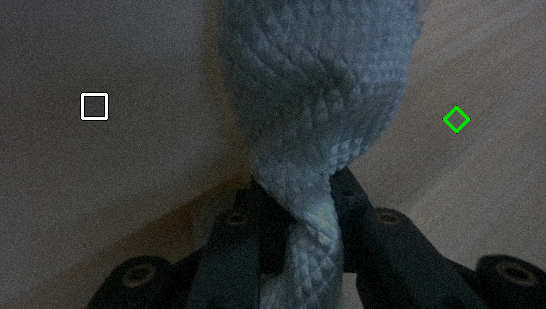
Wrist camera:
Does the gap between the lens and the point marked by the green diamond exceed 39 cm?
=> Nope
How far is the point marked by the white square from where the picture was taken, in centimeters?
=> 13.9
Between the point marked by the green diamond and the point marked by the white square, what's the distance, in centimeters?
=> 20.1
